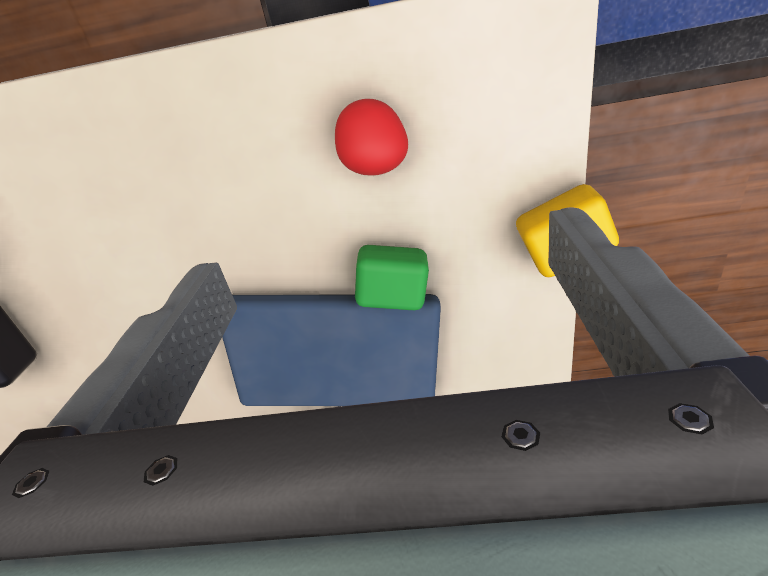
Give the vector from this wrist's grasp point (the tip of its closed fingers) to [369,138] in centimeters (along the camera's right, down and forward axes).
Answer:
(-0.8, -8.6, 12.9)

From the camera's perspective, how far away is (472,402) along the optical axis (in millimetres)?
64

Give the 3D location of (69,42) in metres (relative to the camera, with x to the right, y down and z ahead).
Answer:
(-0.699, -0.546, 0.987)

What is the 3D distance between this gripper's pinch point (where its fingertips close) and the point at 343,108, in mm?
203

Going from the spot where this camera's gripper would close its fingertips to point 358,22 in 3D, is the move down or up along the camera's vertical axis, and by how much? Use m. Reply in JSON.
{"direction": "up", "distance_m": 0.162}

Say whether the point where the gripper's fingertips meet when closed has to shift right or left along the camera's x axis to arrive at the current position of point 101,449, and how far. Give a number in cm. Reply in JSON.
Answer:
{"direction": "left", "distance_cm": 4.3}

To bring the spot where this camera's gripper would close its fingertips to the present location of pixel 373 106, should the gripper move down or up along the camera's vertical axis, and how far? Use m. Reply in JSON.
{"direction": "up", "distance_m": 0.108}

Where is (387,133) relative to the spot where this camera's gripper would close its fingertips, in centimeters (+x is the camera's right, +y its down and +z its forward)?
(0.3, -9.0, 13.1)

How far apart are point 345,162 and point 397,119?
44 millimetres

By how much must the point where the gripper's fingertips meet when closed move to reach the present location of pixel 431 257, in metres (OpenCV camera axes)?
(0.041, -0.017, 0.227)

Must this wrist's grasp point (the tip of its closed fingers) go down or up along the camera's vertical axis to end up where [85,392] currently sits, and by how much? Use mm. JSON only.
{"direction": "down", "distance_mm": 33}

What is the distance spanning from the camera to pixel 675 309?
9.1 cm

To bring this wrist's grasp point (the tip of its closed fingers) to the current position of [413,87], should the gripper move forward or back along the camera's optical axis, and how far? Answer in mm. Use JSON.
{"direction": "forward", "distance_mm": 154}

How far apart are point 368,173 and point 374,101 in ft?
0.15

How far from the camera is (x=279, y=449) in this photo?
6.3 cm

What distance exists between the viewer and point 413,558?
1.83 inches

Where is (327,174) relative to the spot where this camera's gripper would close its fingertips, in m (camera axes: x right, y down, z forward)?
(-0.043, -0.078, 0.189)

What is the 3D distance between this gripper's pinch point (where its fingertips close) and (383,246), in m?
0.21

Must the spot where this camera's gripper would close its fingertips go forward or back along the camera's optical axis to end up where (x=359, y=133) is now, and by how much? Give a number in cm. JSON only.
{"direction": "forward", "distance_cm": 13.0}

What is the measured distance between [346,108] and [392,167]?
0.05 meters
